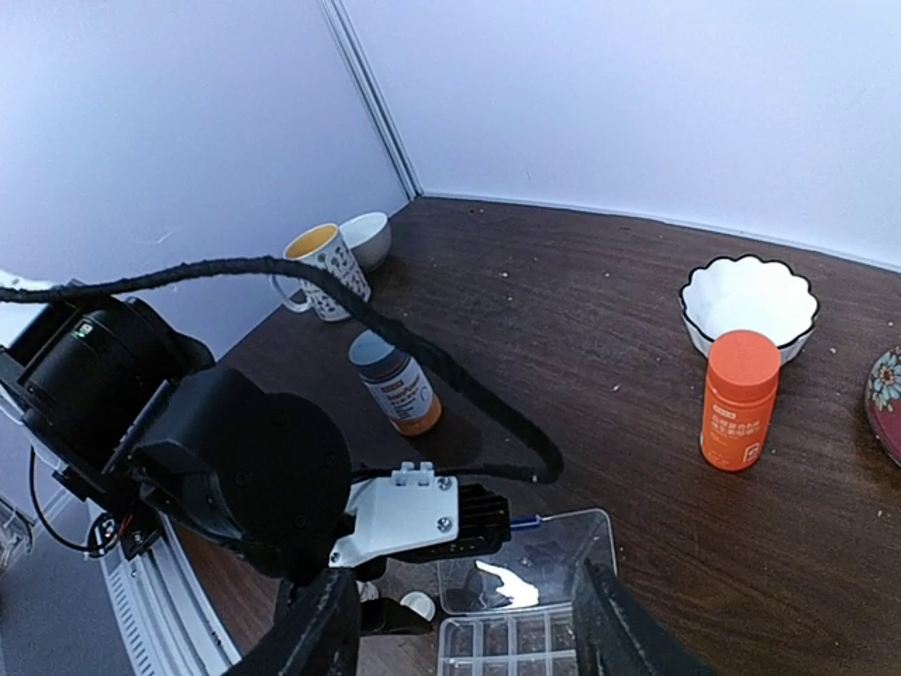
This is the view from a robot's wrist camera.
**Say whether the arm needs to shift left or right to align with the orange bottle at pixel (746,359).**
right

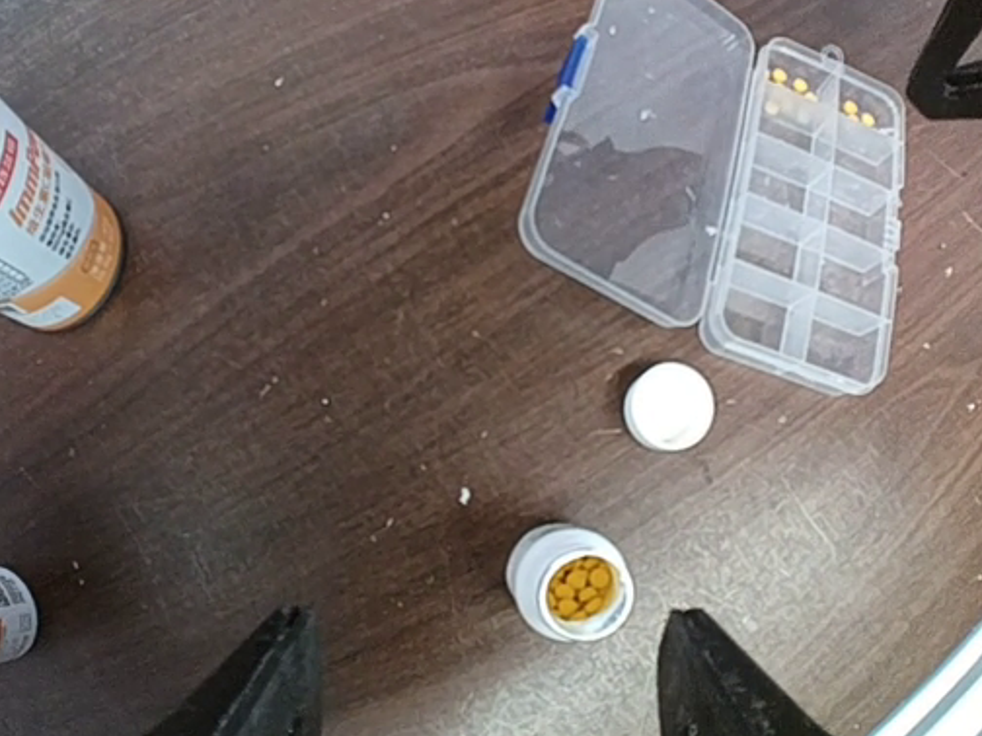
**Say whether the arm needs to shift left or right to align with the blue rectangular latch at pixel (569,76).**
right

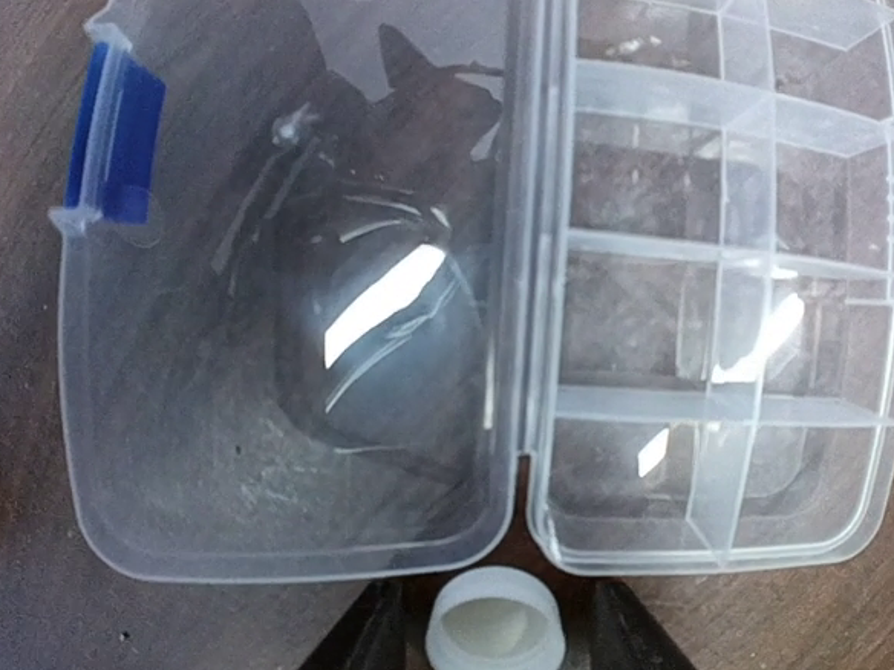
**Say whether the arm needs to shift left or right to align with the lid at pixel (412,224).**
left

